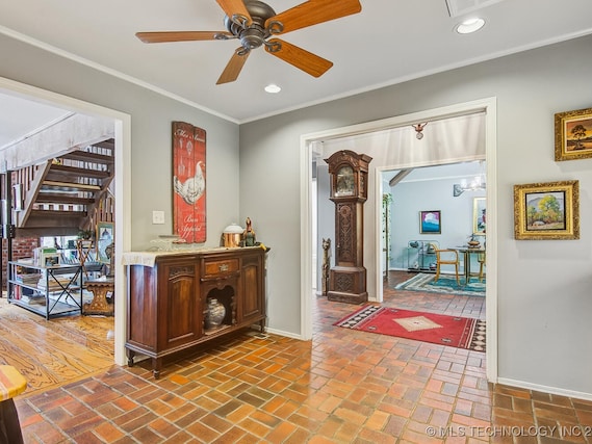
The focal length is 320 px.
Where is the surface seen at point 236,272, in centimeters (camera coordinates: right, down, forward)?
(-62, 53, 336)

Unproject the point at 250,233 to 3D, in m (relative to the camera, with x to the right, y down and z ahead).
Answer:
(-0.54, 0.14, 3.79)

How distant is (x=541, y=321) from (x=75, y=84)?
13.3 ft

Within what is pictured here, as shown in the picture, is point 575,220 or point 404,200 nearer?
point 575,220

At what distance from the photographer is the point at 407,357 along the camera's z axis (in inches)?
124

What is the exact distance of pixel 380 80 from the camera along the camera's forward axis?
3078mm

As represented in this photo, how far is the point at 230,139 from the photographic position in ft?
13.1

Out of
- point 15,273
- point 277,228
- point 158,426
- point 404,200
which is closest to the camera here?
point 158,426

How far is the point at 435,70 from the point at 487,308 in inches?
81.8

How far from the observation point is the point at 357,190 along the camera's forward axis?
540cm

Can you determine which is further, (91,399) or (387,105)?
(387,105)

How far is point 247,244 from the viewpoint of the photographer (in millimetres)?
3700

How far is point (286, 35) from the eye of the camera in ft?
7.74

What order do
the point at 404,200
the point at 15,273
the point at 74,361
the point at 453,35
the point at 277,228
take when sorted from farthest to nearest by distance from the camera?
the point at 404,200 > the point at 15,273 > the point at 277,228 > the point at 74,361 > the point at 453,35

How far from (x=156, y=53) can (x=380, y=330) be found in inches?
145

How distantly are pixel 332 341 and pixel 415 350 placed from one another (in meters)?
0.85

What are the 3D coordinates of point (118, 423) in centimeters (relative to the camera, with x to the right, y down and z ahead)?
(-113, 128, 199)

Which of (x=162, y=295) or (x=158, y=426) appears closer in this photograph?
(x=158, y=426)

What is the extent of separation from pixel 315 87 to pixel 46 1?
84.8 inches

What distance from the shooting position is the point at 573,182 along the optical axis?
2.40m

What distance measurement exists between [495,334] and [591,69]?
207cm

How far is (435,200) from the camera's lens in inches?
378

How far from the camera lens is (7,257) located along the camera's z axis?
5411 millimetres
